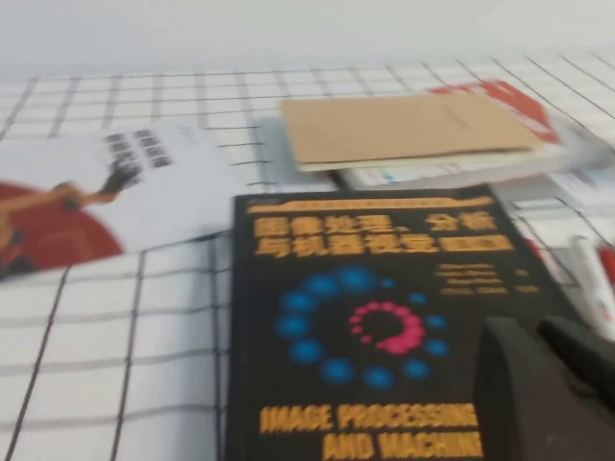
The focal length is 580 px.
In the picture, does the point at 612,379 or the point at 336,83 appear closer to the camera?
the point at 612,379

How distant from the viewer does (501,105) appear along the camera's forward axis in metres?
0.599

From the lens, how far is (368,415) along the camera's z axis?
0.859ft

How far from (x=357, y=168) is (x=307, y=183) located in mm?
46

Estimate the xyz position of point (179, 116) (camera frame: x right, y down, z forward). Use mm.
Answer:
(-129, -127, 614)

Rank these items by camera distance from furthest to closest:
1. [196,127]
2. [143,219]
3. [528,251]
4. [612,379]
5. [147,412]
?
[196,127] > [143,219] > [528,251] > [147,412] > [612,379]

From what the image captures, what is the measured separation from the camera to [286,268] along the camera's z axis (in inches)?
13.72

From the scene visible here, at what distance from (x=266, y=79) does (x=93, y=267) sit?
393mm

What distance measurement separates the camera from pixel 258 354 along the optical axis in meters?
0.291

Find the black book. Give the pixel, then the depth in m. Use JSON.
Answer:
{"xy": [384, 289], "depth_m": 0.334}

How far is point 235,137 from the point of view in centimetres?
57.4

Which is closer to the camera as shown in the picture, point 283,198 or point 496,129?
point 283,198

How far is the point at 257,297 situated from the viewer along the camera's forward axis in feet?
1.071

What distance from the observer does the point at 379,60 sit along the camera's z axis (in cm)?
74.4

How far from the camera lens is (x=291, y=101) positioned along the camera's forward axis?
57.8 cm

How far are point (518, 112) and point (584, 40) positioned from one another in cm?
28.1

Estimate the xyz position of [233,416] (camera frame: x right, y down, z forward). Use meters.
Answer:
(-0.030, 0.080, 0.261)

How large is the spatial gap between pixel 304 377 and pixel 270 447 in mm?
41
